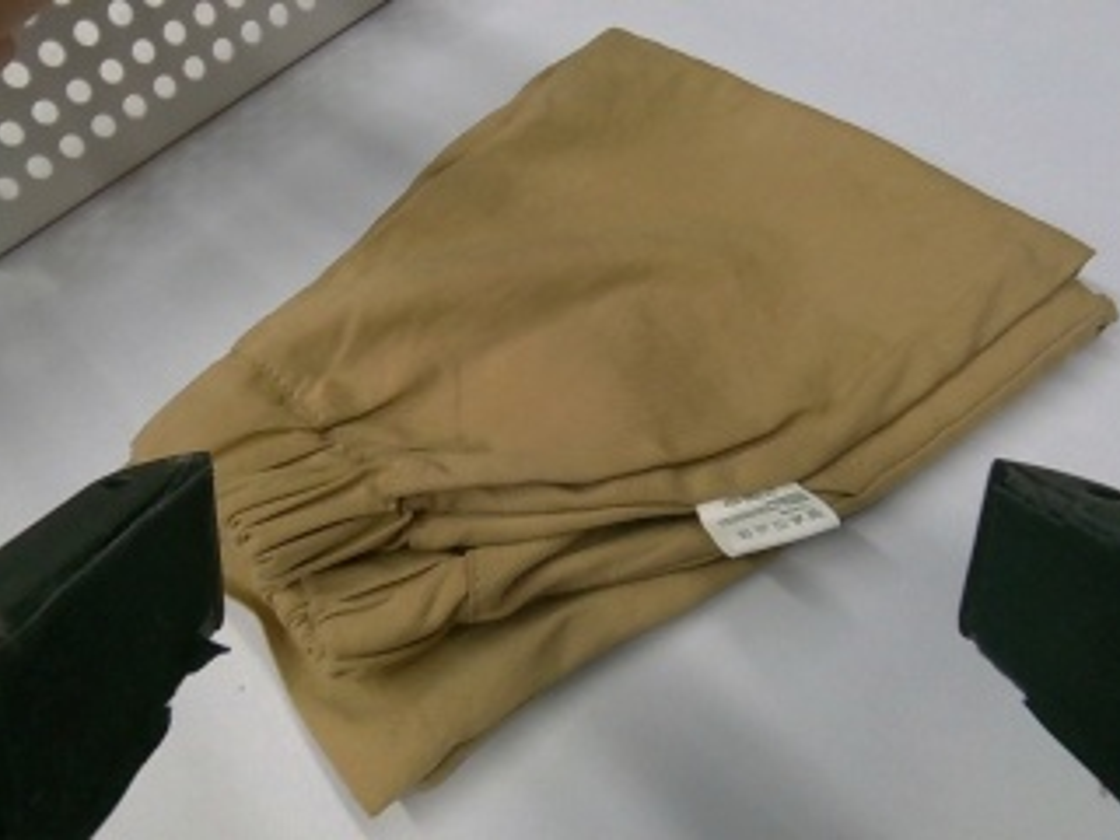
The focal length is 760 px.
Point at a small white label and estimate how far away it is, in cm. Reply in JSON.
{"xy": [768, 516], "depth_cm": 16.5}
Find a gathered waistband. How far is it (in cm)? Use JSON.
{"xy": [334, 579], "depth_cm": 17.2}
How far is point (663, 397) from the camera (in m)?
0.187
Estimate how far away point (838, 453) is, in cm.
17.6
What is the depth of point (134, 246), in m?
0.298
